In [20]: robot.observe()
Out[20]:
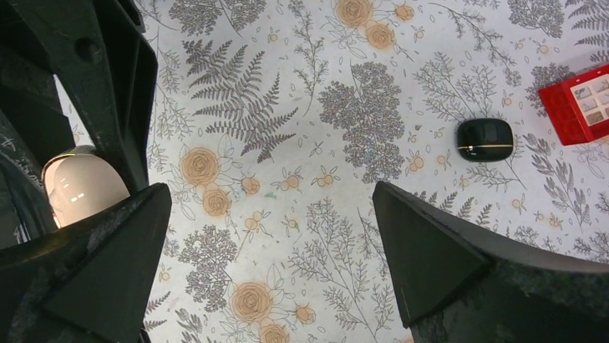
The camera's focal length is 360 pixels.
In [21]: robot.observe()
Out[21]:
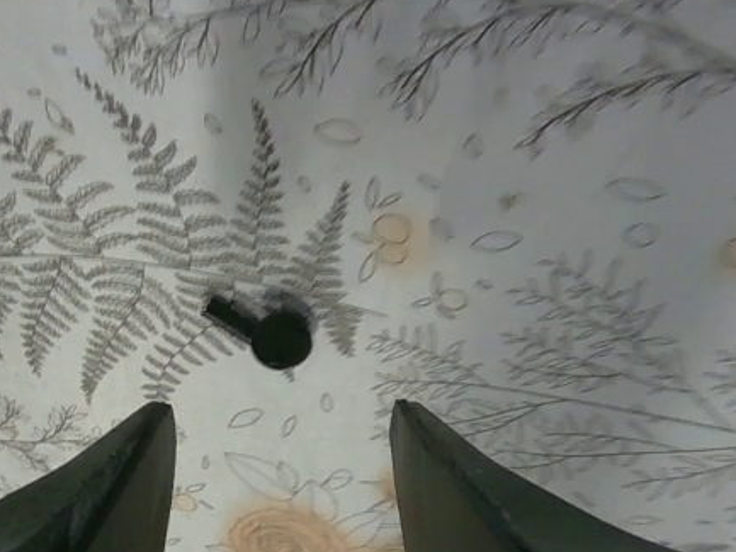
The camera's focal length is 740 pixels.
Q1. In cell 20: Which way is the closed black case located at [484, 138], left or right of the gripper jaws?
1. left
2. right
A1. 2

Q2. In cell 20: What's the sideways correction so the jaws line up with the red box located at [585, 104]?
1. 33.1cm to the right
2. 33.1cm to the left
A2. 1

